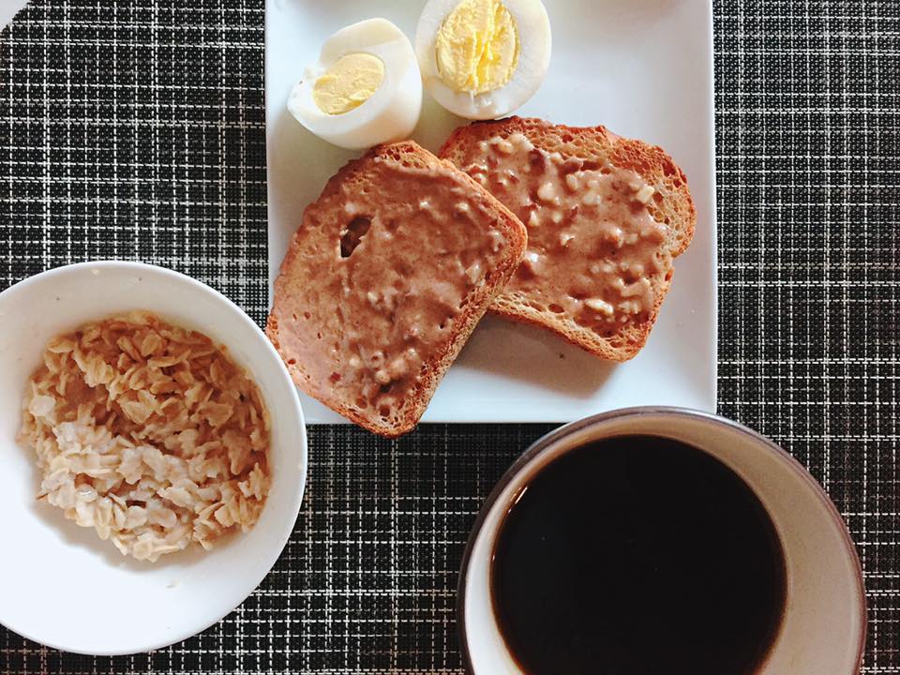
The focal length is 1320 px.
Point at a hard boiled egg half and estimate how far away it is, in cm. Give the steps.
Pixel: (361, 87)
Opposite edges: (312, 132), (409, 40)
Size in pixels = √((409 − 312)² + (132 − 40)²) = 134 px
True size ≈ 5.1 cm
Distance from the camera = focal length × true size / size in pixels = 1320 × 5.1 / 134 = 50.2 cm
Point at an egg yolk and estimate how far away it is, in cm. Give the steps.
Pixel: (348, 83)
Opposite edges: (316, 104), (381, 61)
Size in pixels = √((381 − 316)² + (104 − 61)²) = 78 px
True size ≈ 3.0 cm
Distance from the camera = focal length × true size / size in pixels = 1320 × 3.0 / 78 = 50.8 cm
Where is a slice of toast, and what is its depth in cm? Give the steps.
Pixel: (390, 282)
Opposite edges: (328, 406), (449, 164)
Size in pixels = √((449 − 328)² + (406 − 164)²) = 271 px
True size ≈ 10.6 cm
Distance from the camera = focal length × true size / size in pixels = 1320 × 10.6 / 271 = 51.6 cm
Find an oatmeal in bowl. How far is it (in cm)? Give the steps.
Pixel: (148, 434)
Opposite edges: (43, 355), (257, 518)
Size in pixels = √((257 − 43)² + (518 − 355)²) = 269 px
True size ≈ 10.2 cm
Distance from the camera = focal length × true size / size in pixels = 1320 × 10.2 / 269 = 50.1 cm
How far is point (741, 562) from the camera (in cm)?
50.0
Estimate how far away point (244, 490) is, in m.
0.49
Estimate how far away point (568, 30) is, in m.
0.53
